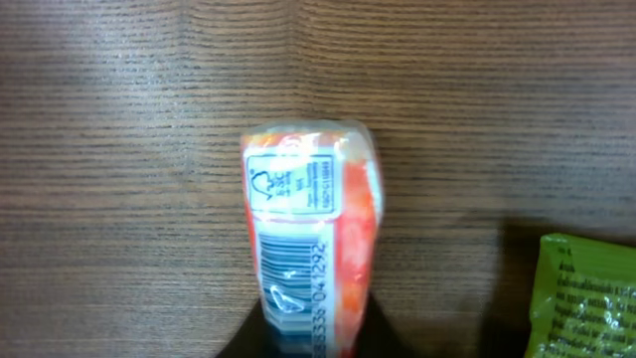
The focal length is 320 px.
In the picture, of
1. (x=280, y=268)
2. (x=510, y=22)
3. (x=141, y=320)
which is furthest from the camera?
(x=141, y=320)

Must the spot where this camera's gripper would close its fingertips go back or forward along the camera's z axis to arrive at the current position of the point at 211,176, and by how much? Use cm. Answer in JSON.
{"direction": "forward", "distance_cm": 2.3}

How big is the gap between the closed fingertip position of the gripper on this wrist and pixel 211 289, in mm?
52

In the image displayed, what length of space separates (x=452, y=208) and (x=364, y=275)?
0.215 ft

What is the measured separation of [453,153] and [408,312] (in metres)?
0.064

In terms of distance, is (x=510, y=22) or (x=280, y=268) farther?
(x=510, y=22)

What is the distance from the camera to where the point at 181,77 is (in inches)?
4.44

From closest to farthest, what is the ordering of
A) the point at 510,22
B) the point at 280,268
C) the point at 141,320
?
the point at 280,268
the point at 510,22
the point at 141,320

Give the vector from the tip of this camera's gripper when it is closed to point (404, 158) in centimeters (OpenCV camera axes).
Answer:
(3.2, -4.1, 2.1)

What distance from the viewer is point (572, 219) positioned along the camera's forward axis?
0.389 ft

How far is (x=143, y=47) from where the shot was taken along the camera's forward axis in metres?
0.111

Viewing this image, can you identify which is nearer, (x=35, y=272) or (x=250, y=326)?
(x=250, y=326)

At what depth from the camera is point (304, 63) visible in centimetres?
11.1

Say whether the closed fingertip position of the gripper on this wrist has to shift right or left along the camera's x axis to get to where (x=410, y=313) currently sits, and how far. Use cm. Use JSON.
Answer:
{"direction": "right", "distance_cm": 3.7}

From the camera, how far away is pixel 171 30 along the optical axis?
4.34 inches

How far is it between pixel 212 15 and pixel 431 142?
0.088 m

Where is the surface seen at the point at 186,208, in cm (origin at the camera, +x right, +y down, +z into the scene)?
(-5.0, 1.1, 12.1)

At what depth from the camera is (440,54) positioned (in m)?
0.110

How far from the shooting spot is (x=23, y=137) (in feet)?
0.385

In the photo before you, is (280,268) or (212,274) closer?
(280,268)

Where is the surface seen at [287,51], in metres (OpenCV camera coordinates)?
(-0.011, -0.044, 0.111)

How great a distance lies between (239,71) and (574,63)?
0.378 ft

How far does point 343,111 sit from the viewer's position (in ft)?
0.373

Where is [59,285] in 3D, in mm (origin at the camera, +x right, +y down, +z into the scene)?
(-103, 42, 127)

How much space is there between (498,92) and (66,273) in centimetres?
17.6

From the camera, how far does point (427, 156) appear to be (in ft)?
0.380

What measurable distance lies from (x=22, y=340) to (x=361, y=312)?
0.150m
